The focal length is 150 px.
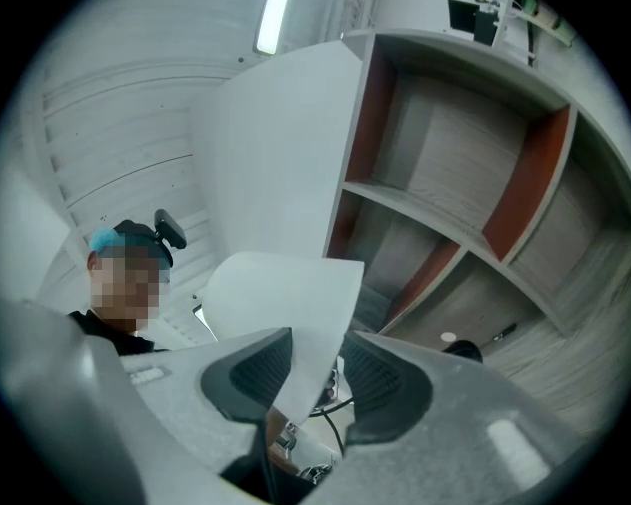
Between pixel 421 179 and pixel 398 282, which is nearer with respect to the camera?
pixel 421 179

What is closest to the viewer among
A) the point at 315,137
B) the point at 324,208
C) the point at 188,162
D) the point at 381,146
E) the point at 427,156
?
the point at 427,156

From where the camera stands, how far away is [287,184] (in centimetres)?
50.5

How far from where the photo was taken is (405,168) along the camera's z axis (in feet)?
0.879

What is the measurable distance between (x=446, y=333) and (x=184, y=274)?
2.324m

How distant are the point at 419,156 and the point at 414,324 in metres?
0.489

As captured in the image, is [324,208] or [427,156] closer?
[427,156]

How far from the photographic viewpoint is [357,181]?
261mm

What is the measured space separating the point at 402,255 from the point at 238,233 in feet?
3.184

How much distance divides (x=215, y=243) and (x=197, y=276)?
569 mm

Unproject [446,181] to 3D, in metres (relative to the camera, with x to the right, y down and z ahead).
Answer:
(0.262, -0.143, 0.228)

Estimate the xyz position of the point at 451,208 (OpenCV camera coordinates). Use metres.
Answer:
(0.282, -0.092, 0.243)

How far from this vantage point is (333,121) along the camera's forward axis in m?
0.300

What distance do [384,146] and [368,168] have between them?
0.066 meters

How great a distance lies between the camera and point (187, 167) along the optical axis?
3.432 feet

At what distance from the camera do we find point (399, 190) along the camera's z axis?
0.295 meters

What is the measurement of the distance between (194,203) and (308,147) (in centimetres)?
152.3

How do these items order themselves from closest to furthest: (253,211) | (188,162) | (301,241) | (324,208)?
(324,208)
(301,241)
(253,211)
(188,162)

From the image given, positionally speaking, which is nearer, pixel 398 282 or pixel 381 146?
pixel 381 146

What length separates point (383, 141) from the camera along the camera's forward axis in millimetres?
266

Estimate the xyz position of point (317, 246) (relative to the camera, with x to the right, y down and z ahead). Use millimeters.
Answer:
(7, -22, 555)

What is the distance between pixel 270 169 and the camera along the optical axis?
519 millimetres

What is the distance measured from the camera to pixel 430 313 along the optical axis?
36.8 centimetres
